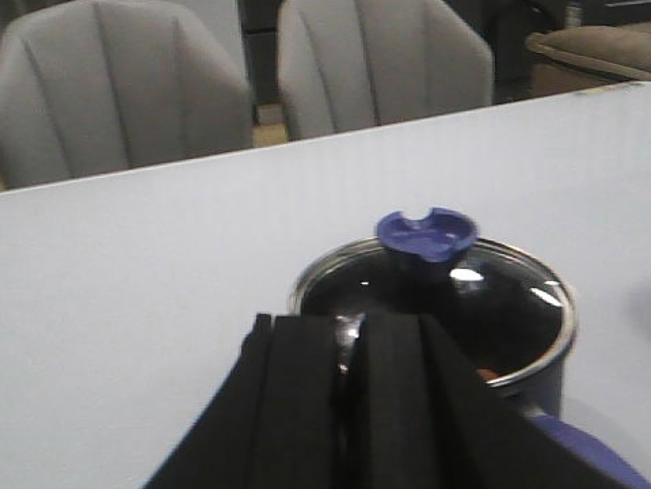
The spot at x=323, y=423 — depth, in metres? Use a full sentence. Seen from the camera, the spot at x=323, y=423 lies at a depth of 0.089 metres.
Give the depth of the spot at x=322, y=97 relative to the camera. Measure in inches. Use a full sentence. From where the picture was taken, the spot at x=322, y=97 is about 54.6 inches away.
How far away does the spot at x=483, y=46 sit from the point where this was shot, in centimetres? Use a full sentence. The spot at x=483, y=46 appears at a camera distance of 139.4 centimetres.
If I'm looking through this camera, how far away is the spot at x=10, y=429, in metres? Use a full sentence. The z-distance from the camera to the spot at x=10, y=429 is 0.469 metres.
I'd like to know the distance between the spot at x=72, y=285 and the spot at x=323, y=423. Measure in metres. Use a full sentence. Measured in 3D, the distance from the spot at x=72, y=285 to the spot at x=323, y=423 is 0.597 metres.
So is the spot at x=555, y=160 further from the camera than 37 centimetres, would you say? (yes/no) Yes
